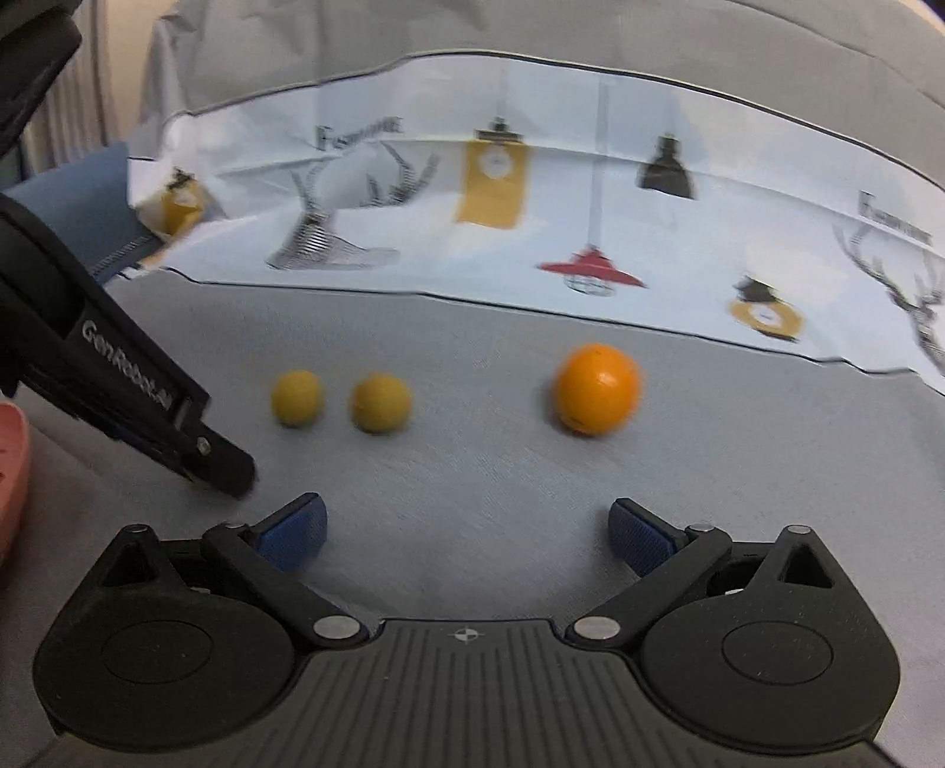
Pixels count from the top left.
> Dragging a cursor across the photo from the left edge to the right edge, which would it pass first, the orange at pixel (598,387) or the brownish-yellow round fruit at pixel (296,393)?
the brownish-yellow round fruit
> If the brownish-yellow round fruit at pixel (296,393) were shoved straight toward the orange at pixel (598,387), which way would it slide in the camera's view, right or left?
right
